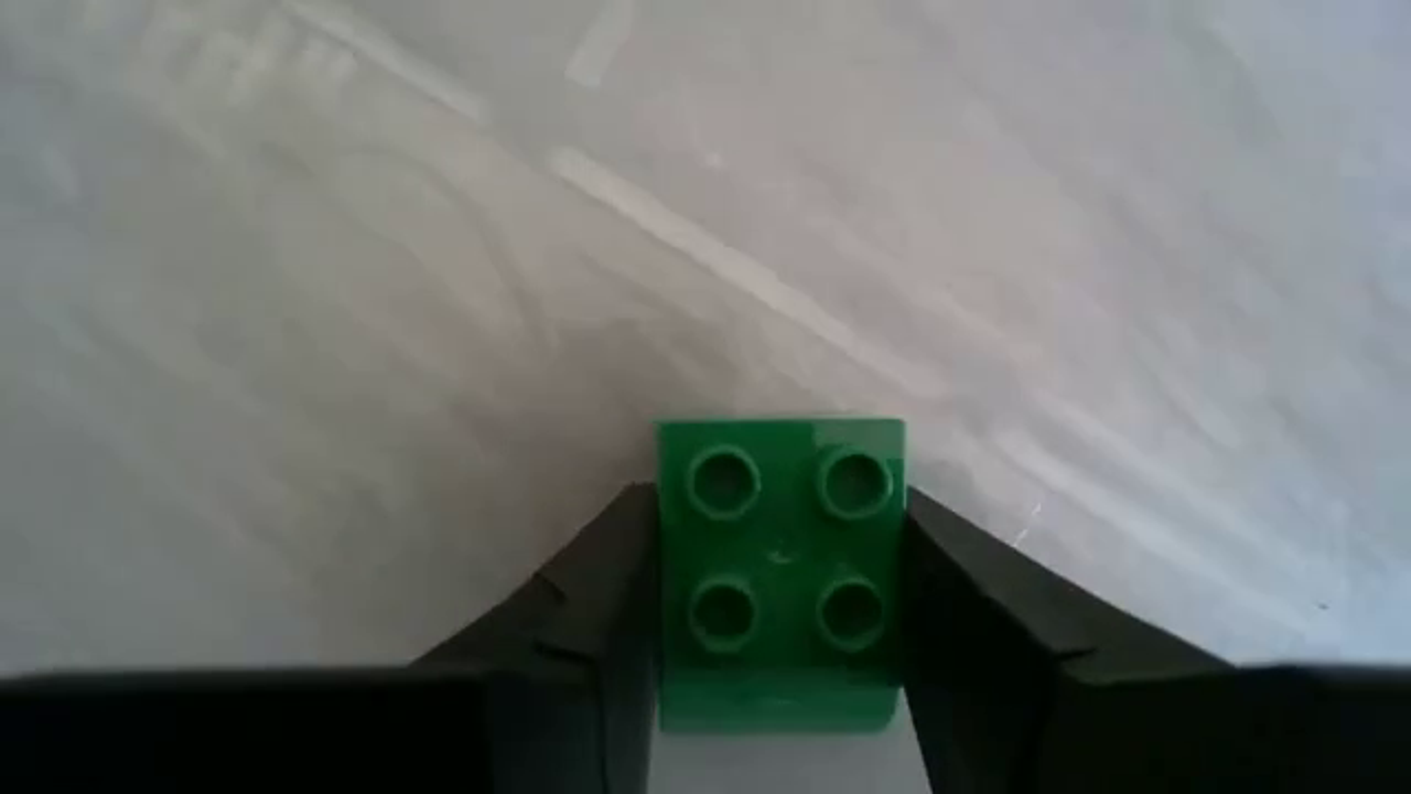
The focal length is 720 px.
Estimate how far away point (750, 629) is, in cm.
8.7
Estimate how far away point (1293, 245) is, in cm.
11.9
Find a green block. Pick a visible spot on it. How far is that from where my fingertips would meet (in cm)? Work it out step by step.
Where the fingertips would meet: at (770, 516), depth ≈ 10.9 cm
Green block: at (781, 488), depth ≈ 9.0 cm
Forward = object depth − fingertip depth = 9.0 − 10.9 = -1.9 cm
Right of the fingertips ≈ 0.0 cm
Down from the fingertips ≈ -0.7 cm
Total distance = √(forward² + right² + down²) = √((-1.9)² + 0.0² + (-0.7)²) = 2.0 cm
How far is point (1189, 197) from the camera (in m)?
0.117
